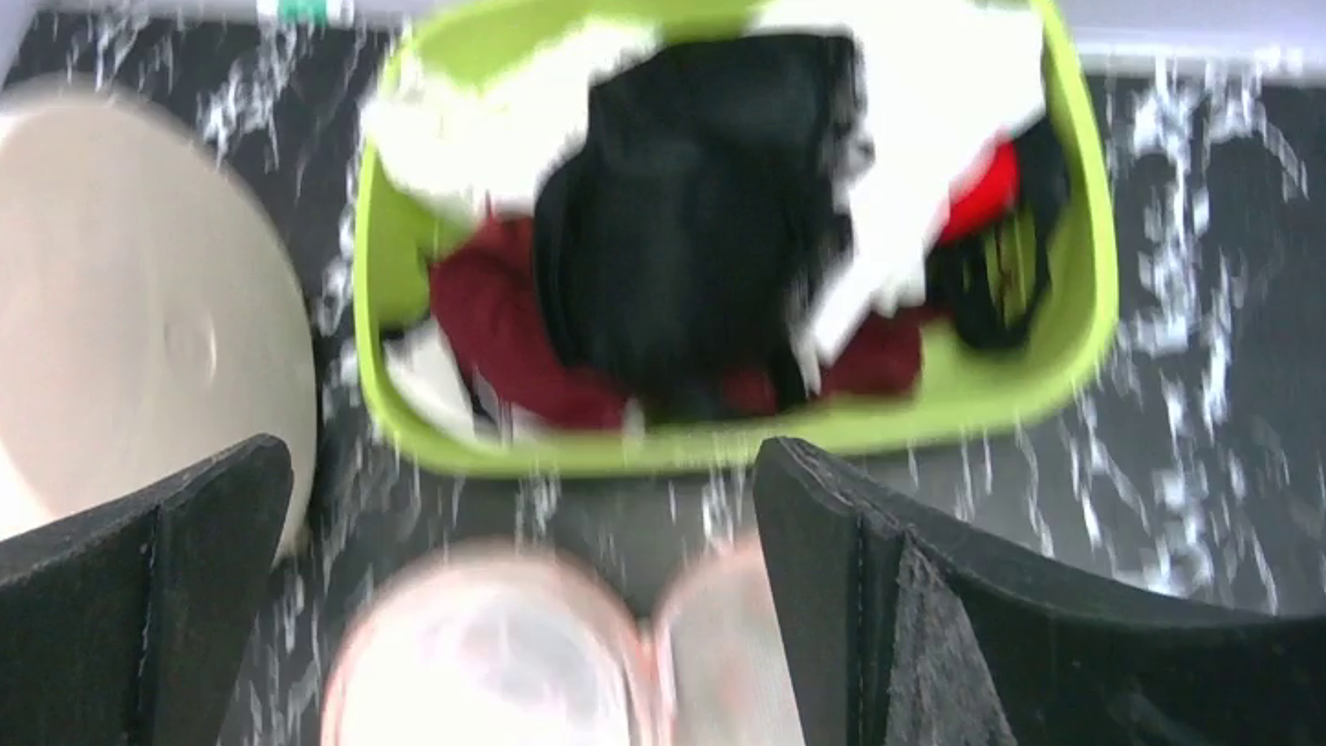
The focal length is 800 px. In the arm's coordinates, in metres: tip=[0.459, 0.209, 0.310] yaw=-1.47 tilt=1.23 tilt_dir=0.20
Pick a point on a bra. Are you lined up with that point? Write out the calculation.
Bra: pixel (693, 222)
Where the gripper would land if it went straight down: (696, 567)
Error right in the picture ≈ 0.018 m
Error up in the picture ≈ 0.151 m
Picture right, in the arm's axes = (cos(yaw), sin(yaw)) = (cos(-1.47), sin(-1.47)) = (0.101, -0.995)
Picture up, in the arm's axes = (-sin(yaw), cos(yaw)) = (0.995, 0.101)
Move = error right · picture right + error up · picture up = 0.018 · (0.101, -0.995) + 0.151 · (0.995, 0.101) = (0.152, -0.003) m
New position = tip + move = (0.459, 0.209) + (0.152, -0.003) = (0.611, 0.206) m
Distance to move = √(0.152² + (-0.003)²) = 0.152 m
Lined up (within 0.02 m)? 0.152 ≥ 0.02, so no
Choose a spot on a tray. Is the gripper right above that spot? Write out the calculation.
Tray: pixel (1077, 143)
Where the gripper would land if it went straight down: (696, 567)
Error right in the picture ≈ 0.188 m
Error up in the picture ≈ 0.168 m
Picture right, in the arm's axes = (cos(yaw), sin(yaw)) = (cos(-1.47), sin(-1.47)) = (0.101, -0.995)
Picture up, in the arm's axes = (-sin(yaw), cos(yaw)) = (0.995, 0.101)
Move = error right · picture right + error up · picture up = 0.188 · (0.101, -0.995) + 0.168 · (0.995, 0.101) = (0.186, -0.170) m
New position = tip + move = (0.459, 0.209) + (0.186, -0.170) = (0.645, 0.039) m
Distance to move = √(0.186² + (-0.170)²) = 0.252 m
Lined up (within 0.02 m)? 0.252 ≥ 0.02, so no
